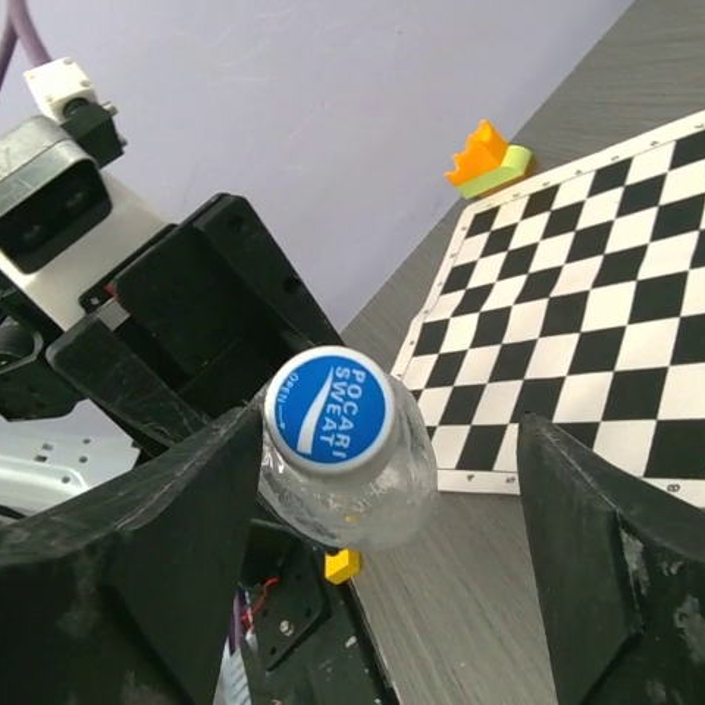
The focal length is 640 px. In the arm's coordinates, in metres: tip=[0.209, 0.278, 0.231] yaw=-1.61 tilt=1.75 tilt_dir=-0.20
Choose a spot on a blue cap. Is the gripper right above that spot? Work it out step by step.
Blue cap: pixel (328, 407)
Going straight down, the gripper lands at: (385, 426)
Error right in the image ≈ -0.001 m
Error up in the image ≈ -0.007 m (measured parallel to the ground, though from here the point appears above the landing spot)
Image right, in the arm's axes = (cos(yaw), sin(yaw)) = (cos(-1.61), sin(-1.61)) = (-0.039, -0.999)
Image up, in the arm's axes = (-sin(yaw), cos(yaw)) = (0.999, -0.039)
Move = error right * image right + error up * image up = -0.001 * (-0.039, -0.999) + (-0.007) * (0.999, -0.039) = (-0.007, 0.001) m
Target = tip + move = (0.209, 0.278) + (-0.007, 0.001) = (0.202, 0.279) m
Length of the move = sqrt((-0.007)^2 + 0.001^2) = 0.007 m
Lined up (within 0.02 m)? 0.007 < 0.02, so yes
